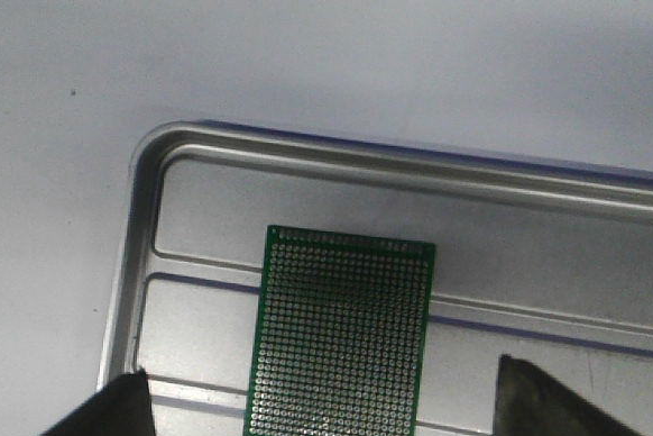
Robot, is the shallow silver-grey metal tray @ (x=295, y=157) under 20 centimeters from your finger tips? Yes.
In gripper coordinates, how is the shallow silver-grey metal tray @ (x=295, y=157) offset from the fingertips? 1.0 centimeters to the left / 3.4 centimeters up / 10.0 centimeters forward.
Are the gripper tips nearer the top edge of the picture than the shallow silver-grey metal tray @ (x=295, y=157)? No.
